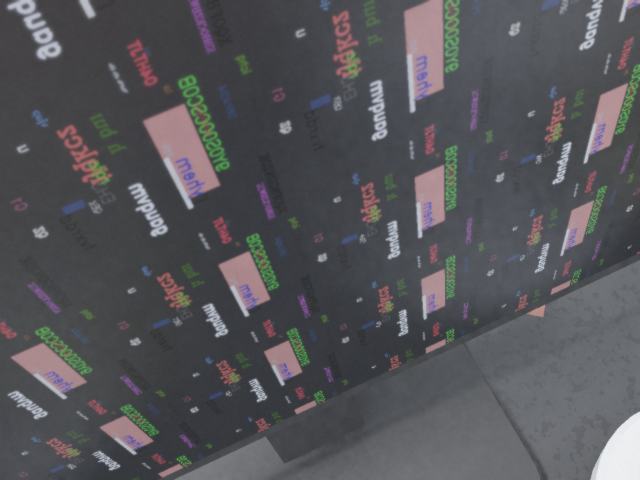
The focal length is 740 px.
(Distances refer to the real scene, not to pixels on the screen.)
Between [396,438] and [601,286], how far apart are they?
175 mm

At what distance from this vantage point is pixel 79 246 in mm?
215

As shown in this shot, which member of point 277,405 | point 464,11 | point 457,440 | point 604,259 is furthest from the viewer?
point 457,440

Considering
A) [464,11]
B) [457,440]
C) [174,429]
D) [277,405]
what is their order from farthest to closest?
1. [457,440]
2. [277,405]
3. [174,429]
4. [464,11]

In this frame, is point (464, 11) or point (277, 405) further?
point (277, 405)

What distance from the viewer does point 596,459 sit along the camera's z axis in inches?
17.51

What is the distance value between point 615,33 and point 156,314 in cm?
17.9

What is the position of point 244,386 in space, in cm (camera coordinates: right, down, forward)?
(-3.3, 6.5, 33.0)

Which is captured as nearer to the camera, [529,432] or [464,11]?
[464,11]

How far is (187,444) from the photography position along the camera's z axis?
1.160 feet

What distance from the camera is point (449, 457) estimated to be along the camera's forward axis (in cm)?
44.8

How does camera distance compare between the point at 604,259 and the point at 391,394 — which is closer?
the point at 604,259

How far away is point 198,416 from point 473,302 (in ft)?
0.460

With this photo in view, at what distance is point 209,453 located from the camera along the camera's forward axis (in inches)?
14.69

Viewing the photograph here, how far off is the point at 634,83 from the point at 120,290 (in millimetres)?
193

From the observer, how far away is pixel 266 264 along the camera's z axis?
0.262 m

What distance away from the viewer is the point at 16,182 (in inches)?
7.37

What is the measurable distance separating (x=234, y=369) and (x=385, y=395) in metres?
0.184

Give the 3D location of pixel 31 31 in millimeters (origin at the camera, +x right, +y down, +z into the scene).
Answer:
(-61, -44, 157)

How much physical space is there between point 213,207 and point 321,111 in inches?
1.75

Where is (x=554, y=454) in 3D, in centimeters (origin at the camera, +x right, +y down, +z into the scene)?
(14.2, 13.0, 45.0)

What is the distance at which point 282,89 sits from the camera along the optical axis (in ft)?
0.654

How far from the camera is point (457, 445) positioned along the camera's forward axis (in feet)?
1.480
